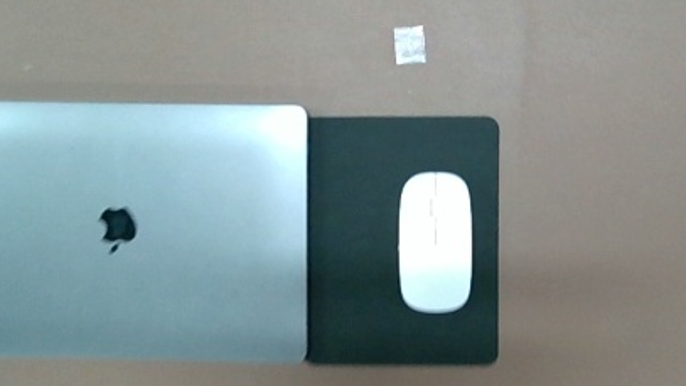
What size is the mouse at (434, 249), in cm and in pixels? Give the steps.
Real span ~ 11.6 cm
Endpoints: (434, 172), (434, 312)
Span in pixels = 312 - 172 = 140 px
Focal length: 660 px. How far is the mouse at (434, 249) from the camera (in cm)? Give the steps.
Depth = focal length * real span / span in pixels = 660 * 11.6 / 140 = 54.7 cm
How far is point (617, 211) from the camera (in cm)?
53.3
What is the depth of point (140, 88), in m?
0.527
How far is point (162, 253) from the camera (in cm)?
52.2
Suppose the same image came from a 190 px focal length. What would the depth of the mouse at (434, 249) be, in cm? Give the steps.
Depth = focal length * real span / span in pixels = 190 * 11.6 / 140 = 15.7 cm
